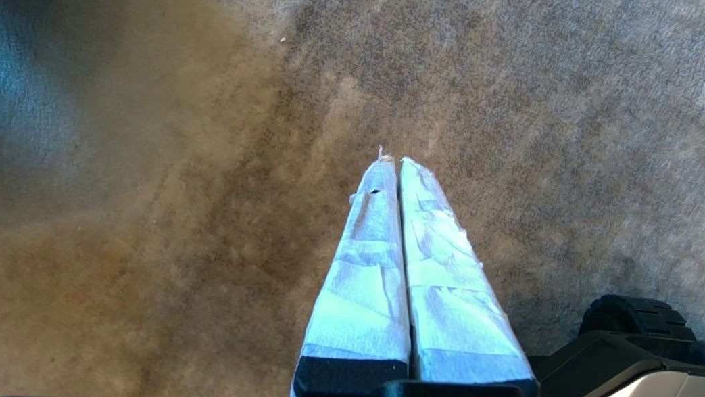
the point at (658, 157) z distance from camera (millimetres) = 550
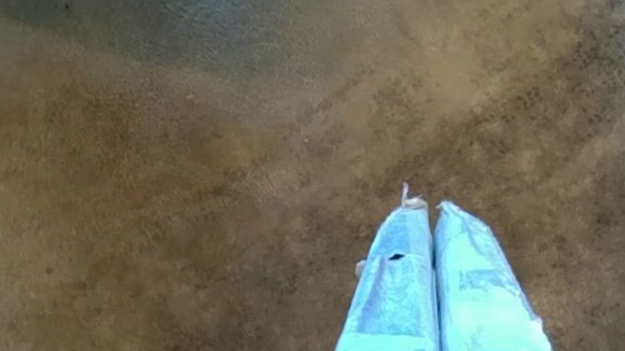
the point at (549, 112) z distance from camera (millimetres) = 546
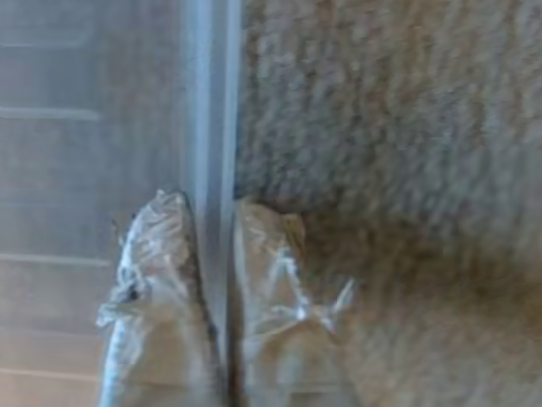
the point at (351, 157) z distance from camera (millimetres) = 128
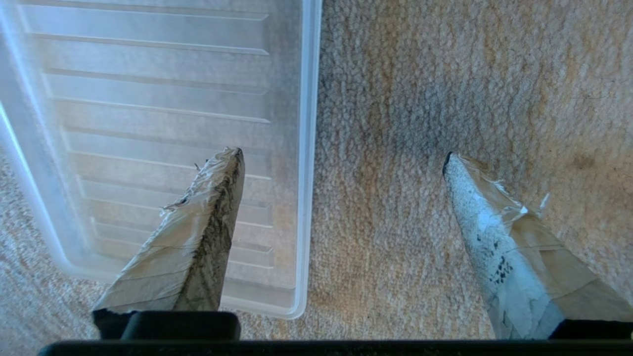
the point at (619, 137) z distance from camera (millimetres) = 141
